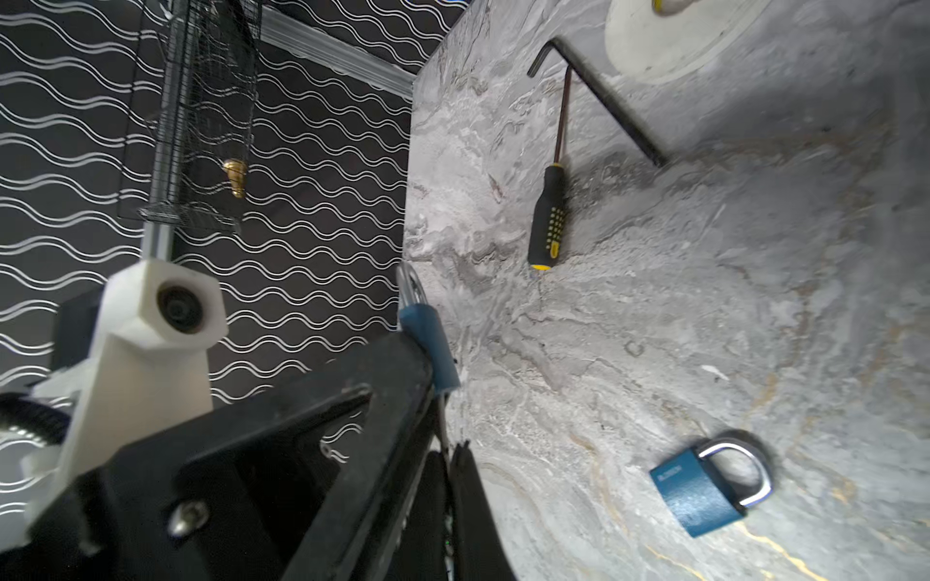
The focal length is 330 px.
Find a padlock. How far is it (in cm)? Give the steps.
Location: (695, 491)
Edges: (670, 508), (763, 456)
Size in the image = sqrt((763 - 670)**2 + (508 - 456)**2) = 107 px
Actual size ~ 6.1 cm
Distance from the camera = focal length * actual size / size in the image = 330 * 6.1 / 107 = 18.8 cm
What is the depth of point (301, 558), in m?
0.070
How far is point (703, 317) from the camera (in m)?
0.211
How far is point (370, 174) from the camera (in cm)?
69.7
